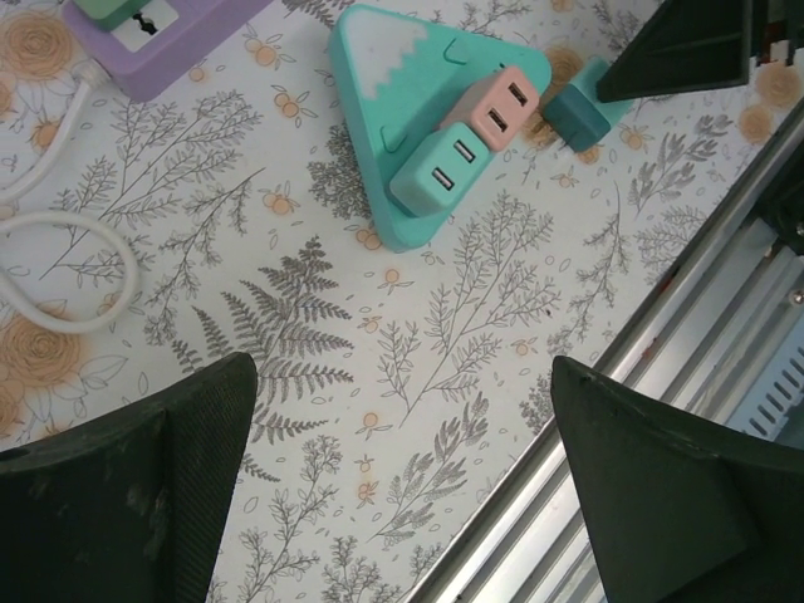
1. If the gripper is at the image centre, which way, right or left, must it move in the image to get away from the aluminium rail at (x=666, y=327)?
Left.
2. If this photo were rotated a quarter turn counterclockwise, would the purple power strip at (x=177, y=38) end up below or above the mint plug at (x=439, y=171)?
Below.
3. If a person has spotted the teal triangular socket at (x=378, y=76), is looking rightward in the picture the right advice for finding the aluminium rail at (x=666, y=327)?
Yes.
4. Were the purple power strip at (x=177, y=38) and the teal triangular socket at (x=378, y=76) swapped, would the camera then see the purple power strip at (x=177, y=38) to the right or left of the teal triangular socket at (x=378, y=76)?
Right.
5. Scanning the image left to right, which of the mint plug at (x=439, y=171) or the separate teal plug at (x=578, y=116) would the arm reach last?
The separate teal plug.
